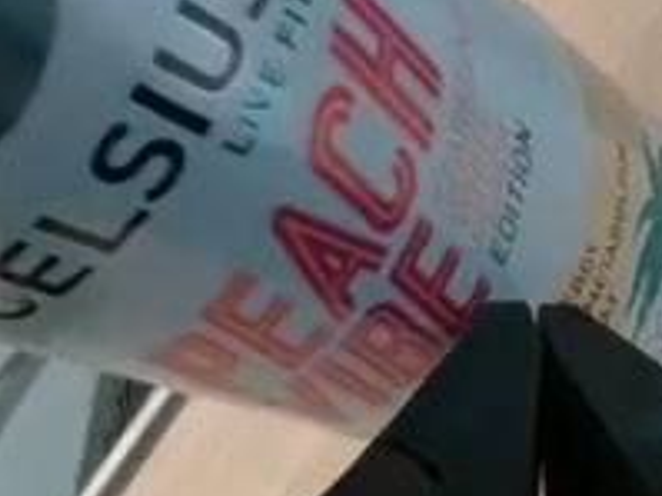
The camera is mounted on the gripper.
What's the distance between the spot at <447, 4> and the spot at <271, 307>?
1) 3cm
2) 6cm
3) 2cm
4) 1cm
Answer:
1) 3cm
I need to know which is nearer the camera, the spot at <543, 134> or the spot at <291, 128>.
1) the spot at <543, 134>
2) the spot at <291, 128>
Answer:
2) the spot at <291, 128>
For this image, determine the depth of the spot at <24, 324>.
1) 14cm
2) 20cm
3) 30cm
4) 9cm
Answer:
4) 9cm
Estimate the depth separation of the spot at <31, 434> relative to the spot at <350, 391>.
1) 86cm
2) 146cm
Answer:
2) 146cm
